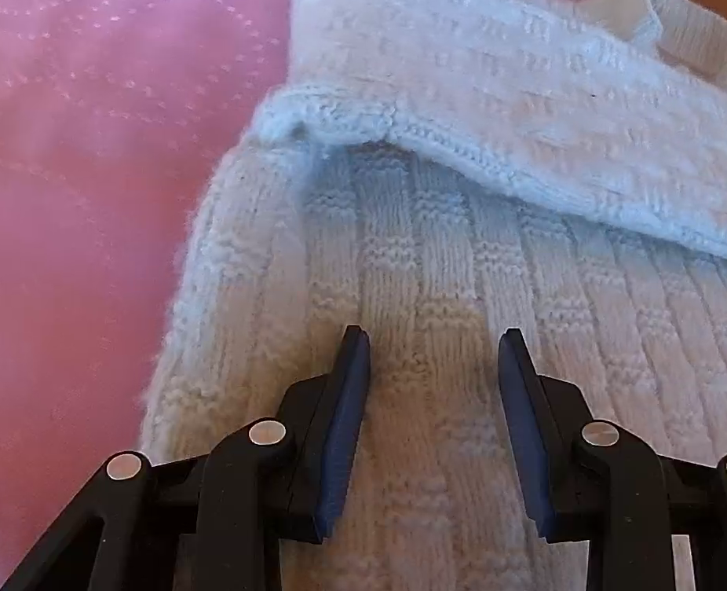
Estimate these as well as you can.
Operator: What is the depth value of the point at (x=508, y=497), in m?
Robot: 0.113 metres or so.
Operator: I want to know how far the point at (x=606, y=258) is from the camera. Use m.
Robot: Close to 0.155 metres.
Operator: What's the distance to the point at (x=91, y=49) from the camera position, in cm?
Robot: Around 20.0 centimetres.
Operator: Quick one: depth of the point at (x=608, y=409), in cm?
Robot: 12.9 centimetres or so.
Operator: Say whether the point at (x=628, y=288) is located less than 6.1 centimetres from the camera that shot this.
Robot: no
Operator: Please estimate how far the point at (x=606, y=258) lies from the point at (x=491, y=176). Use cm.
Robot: Straight line: 5.3 centimetres.
